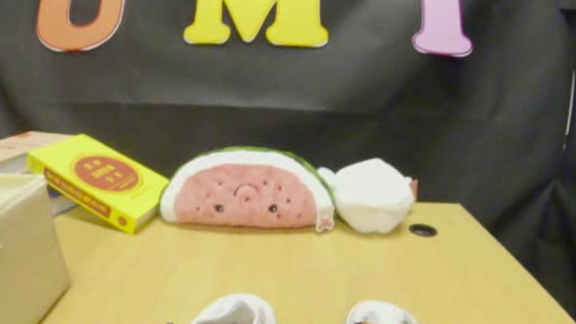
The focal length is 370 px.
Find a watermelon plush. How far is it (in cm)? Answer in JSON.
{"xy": [246, 189], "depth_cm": 59.7}
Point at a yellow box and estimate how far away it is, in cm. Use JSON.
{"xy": [100, 182], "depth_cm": 60.5}
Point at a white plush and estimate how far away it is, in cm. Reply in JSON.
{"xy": [374, 196], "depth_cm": 59.4}
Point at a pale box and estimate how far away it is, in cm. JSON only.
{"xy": [1, 150], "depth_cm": 60.2}
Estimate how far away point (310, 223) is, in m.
0.63
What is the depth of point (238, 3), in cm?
80.9
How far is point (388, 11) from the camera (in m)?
0.79
